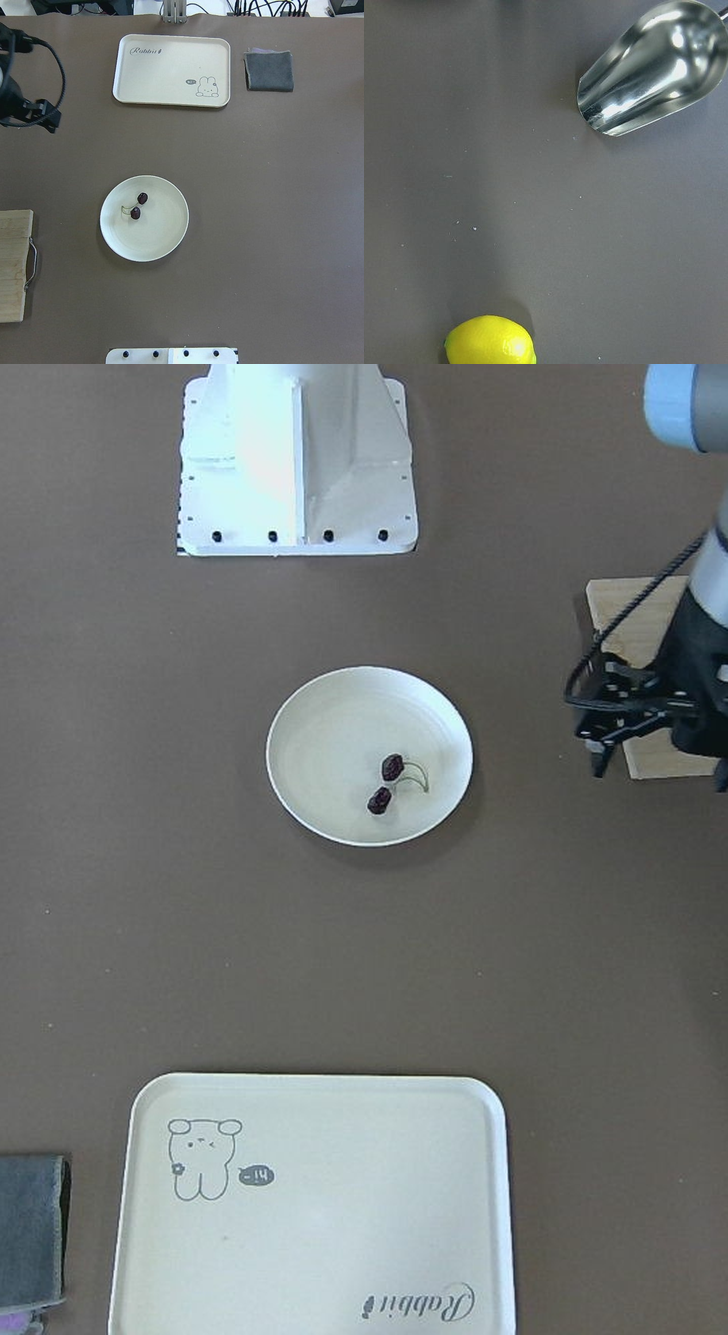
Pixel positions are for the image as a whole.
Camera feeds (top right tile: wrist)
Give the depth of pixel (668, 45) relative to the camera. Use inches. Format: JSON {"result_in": 13.2}
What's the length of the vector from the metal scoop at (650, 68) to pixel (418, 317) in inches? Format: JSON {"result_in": 13.9}
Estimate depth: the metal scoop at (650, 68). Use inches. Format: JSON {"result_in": 13.3}
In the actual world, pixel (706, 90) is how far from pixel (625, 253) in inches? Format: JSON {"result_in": 7.1}
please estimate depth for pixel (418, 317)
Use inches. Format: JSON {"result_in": 14.9}
